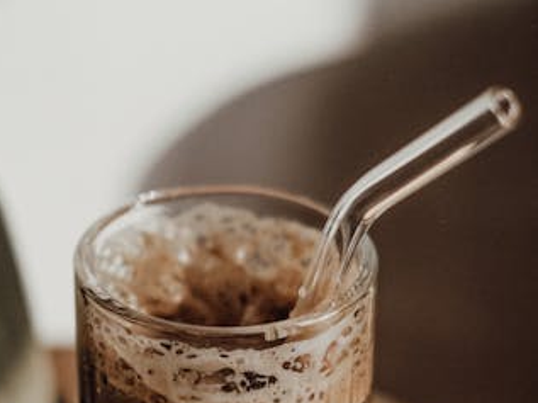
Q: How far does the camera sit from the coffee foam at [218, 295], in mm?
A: 508 millimeters
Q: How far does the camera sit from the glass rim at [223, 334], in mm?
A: 462 millimeters
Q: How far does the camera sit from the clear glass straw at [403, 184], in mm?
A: 479 millimeters
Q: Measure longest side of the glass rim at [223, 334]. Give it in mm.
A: 70 millimeters
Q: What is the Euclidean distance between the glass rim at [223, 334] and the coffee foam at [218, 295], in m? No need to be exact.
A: 0.05 meters
